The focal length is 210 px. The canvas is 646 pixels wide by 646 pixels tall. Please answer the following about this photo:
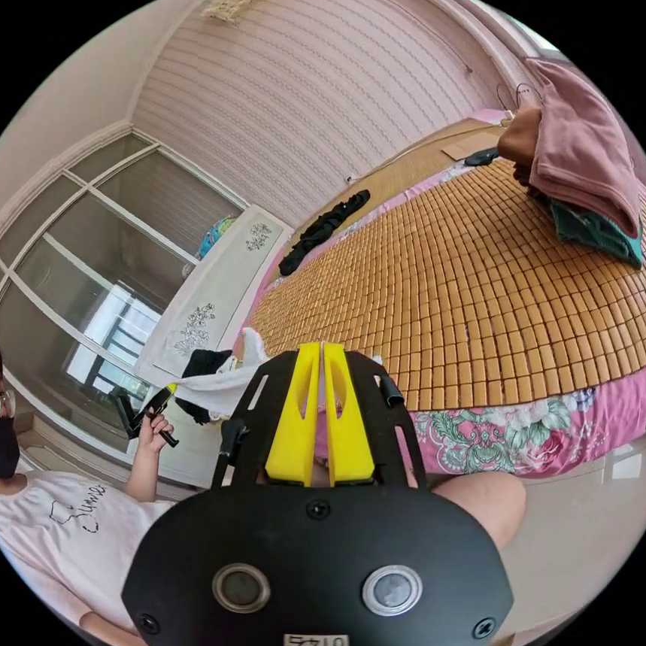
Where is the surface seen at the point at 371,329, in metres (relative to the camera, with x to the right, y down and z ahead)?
(0.118, 0.014, 0.510)

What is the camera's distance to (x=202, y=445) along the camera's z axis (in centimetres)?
104.1

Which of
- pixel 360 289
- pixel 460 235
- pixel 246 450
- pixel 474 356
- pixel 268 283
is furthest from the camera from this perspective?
pixel 268 283

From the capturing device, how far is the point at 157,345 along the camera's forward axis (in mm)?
1054

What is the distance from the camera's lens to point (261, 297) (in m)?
1.492

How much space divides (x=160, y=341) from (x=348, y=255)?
1.192m

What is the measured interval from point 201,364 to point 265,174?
1.771m

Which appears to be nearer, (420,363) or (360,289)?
(420,363)

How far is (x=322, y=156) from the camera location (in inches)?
57.34

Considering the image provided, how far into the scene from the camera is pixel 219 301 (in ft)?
4.537

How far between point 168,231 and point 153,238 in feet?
4.195

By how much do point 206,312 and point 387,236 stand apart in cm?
120.6

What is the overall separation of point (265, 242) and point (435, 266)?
1.667m

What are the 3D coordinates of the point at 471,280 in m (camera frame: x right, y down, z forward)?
(0.301, -0.093, 0.364)

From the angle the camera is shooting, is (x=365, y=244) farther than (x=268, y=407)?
Yes

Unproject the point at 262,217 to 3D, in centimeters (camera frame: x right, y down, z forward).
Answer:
(-58.3, -104.3, 189.9)

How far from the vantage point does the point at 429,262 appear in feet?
1.589

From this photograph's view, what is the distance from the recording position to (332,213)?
1.198 metres

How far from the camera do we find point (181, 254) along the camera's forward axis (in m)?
1.325

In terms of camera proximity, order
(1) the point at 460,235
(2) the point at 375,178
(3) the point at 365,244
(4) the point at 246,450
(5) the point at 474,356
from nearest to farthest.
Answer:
(4) the point at 246,450 → (5) the point at 474,356 → (1) the point at 460,235 → (3) the point at 365,244 → (2) the point at 375,178

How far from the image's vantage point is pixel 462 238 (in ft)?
1.462

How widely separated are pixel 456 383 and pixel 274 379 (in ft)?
1.041
